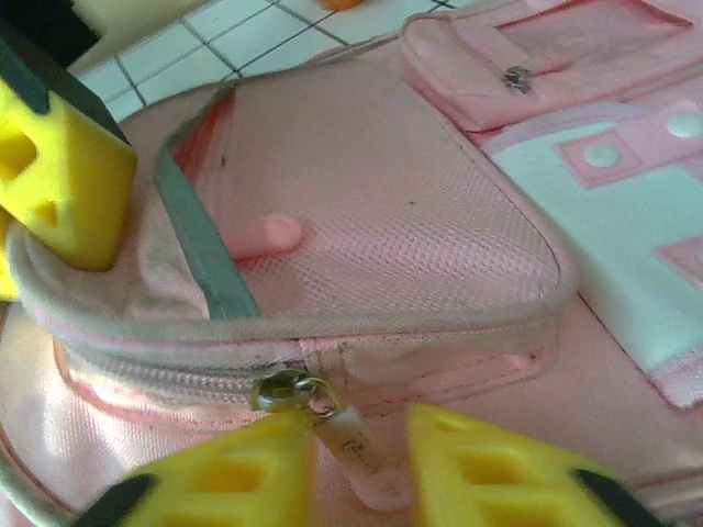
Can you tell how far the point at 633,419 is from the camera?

11.2 centimeters

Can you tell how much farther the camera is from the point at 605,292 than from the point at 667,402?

2.0 centimeters

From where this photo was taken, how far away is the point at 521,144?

17.5 centimeters

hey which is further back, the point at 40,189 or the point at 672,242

the point at 672,242

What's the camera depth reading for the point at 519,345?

11.8 centimeters

